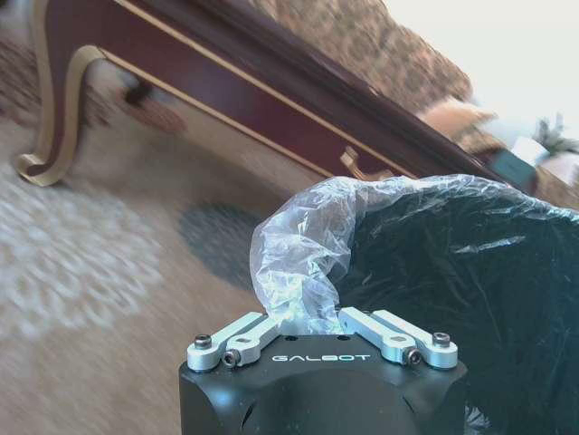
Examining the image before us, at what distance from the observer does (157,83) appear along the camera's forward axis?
0.650 m

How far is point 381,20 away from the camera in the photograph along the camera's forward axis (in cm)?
226.3

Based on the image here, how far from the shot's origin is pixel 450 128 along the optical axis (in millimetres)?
2210

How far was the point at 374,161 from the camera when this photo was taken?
0.773m

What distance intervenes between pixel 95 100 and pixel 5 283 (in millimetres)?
821

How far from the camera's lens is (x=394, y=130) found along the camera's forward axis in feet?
2.394

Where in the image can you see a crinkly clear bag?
[303,263]

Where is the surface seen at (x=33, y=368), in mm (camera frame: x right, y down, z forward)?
(-337, 191, 463)

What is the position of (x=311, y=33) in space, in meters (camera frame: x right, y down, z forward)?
(0.129, -1.179, 2.202)

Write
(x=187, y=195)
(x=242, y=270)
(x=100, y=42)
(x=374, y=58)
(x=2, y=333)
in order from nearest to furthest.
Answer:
1. (x=2, y=333)
2. (x=100, y=42)
3. (x=242, y=270)
4. (x=187, y=195)
5. (x=374, y=58)

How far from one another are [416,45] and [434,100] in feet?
1.259

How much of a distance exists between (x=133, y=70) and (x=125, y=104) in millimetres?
725

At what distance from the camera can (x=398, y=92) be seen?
2.409 metres

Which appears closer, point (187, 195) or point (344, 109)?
point (344, 109)

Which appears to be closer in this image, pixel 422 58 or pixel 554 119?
pixel 422 58

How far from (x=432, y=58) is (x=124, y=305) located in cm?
249.5

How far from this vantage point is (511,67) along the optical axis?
2.745 m

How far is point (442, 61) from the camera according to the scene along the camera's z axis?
240.6 centimetres
